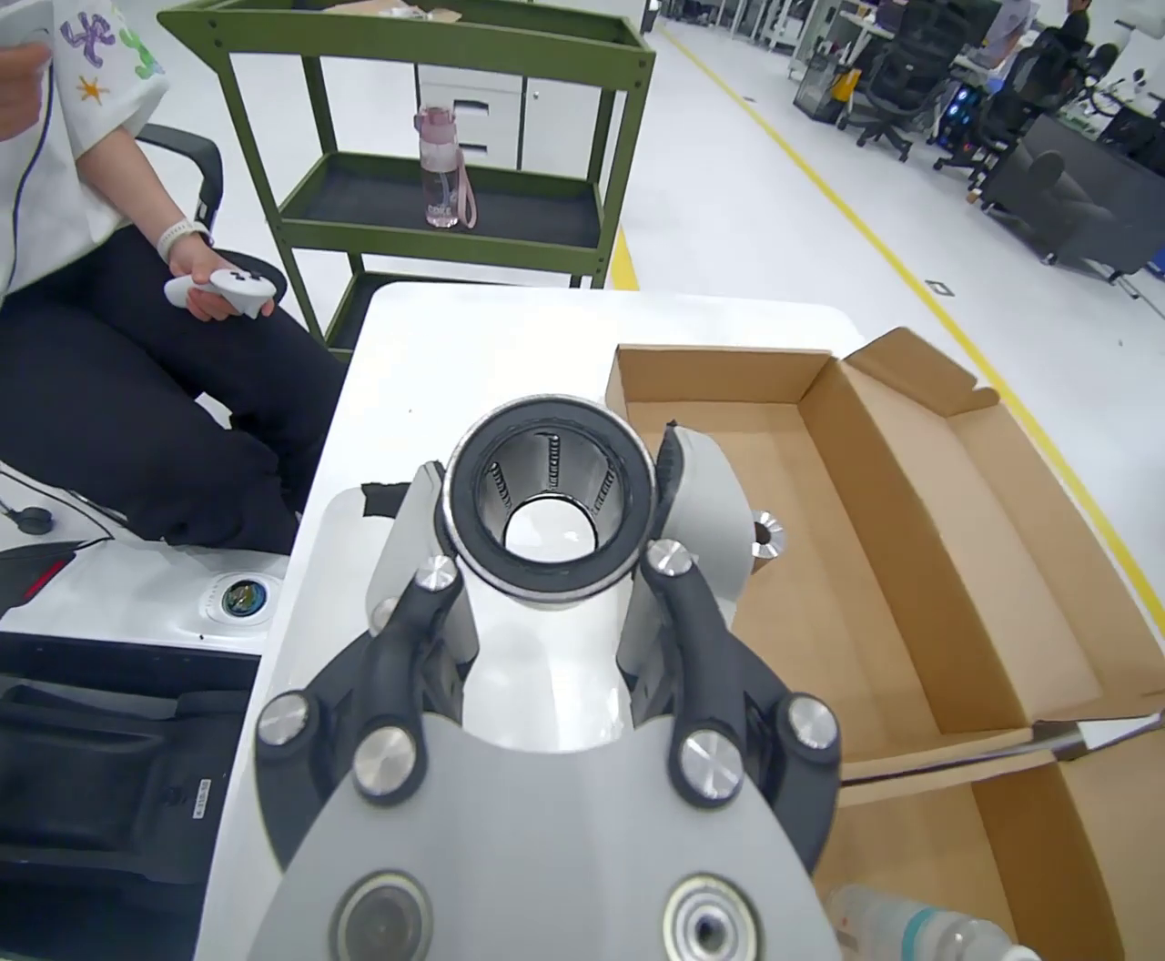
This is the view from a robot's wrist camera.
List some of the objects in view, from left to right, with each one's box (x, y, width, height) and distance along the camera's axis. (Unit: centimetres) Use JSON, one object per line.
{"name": "black office chair", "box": [137, 124, 151, 180], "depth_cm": 62.5}
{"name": "green utility cart", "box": [158, 0, 496, 354], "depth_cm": 91.6}
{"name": "pink water bottle", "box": [414, 106, 63, 122], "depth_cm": 89.2}
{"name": "white drawer cabinet", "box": [420, 81, 102, 87], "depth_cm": 152.3}
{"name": "open cardboard box", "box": [607, 329, 558, 632], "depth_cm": 29.0}
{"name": "black office chair", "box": [837, 0, 132, 162], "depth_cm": 269.9}

